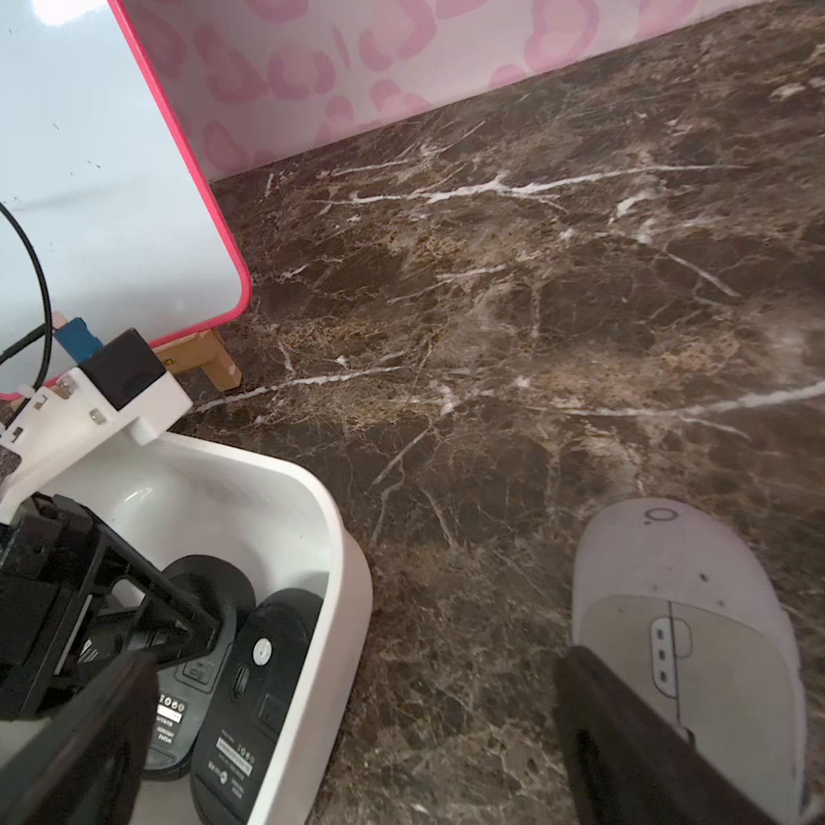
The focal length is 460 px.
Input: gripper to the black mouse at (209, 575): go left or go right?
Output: I'm going with left.
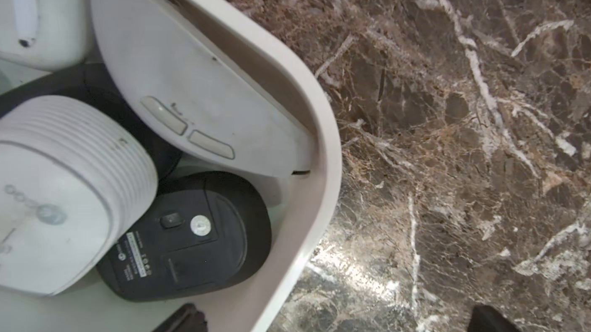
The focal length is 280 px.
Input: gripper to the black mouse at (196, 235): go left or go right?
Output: I'm going with left.
